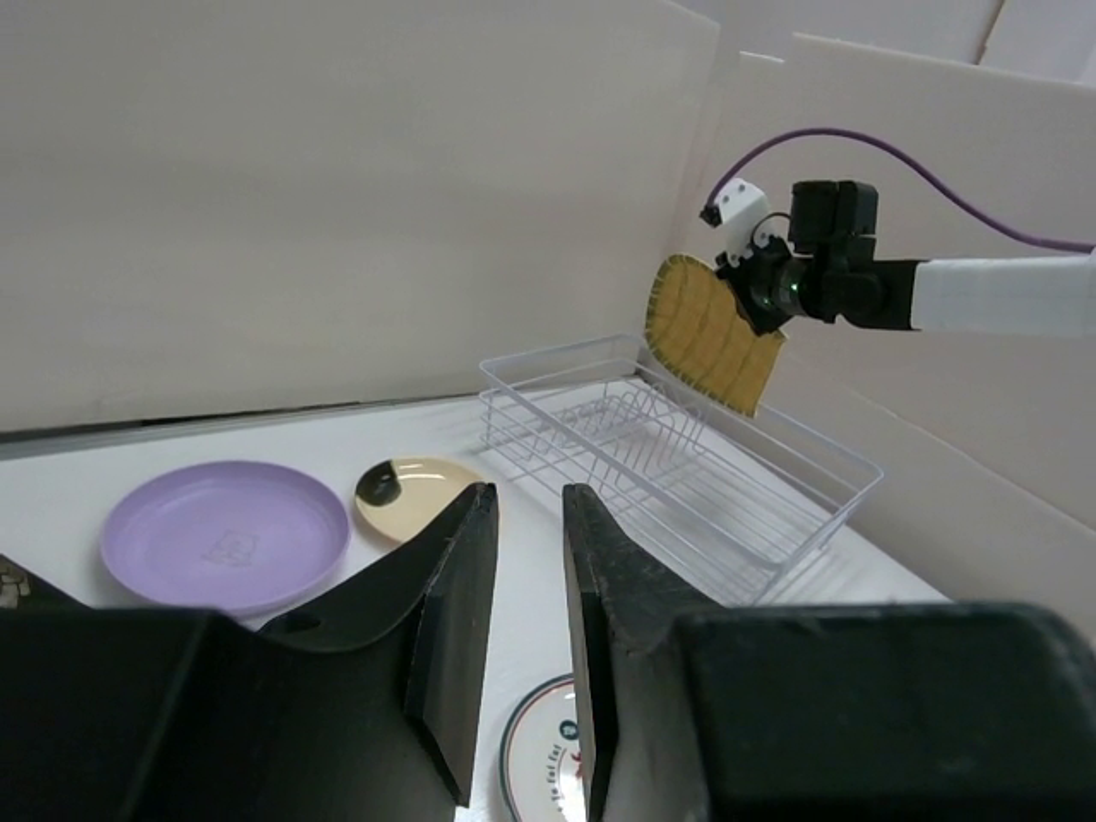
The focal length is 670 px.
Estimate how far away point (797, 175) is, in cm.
90.7
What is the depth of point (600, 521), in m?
0.114
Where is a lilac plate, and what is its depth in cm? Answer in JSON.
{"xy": [237, 538], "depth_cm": 59.6}
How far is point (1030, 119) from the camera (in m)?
0.697
